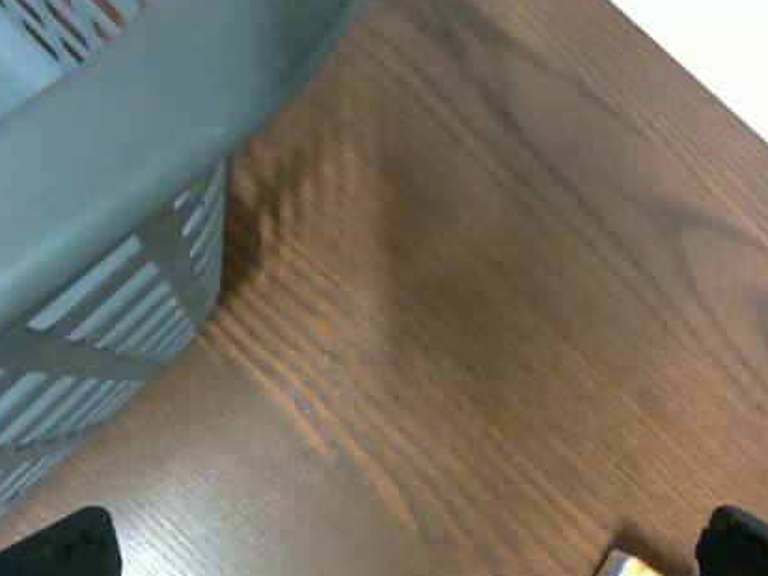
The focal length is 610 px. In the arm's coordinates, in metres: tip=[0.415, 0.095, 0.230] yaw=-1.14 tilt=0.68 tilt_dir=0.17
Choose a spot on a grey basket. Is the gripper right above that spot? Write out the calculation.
Grey basket: at (15, 168)
Going straight down, the gripper lands at: (309, 477)
Error right in the picture ~ -0.055 m
Error up in the picture ~ 0.051 m
Picture right, in the arm's axes = (cos(yaw), sin(yaw)) = (cos(-1.14), sin(-1.14)) = (0.418, -0.909)
Picture up, in the arm's axes = (-sin(yaw), cos(yaw)) = (0.909, 0.418)
Move = error right * picture right + error up * picture up = -0.055 * (0.418, -0.909) + 0.051 * (0.909, 0.418) = (0.023, 0.071) m
Target = tip + move = (0.415, 0.095) + (0.023, 0.071) = (0.438, 0.166) m
Distance to move = sqrt(0.023**2 + 0.071**2) = 0.075 m
Lined up (within 0.02 m)? 0.075 >= 0.02, so no
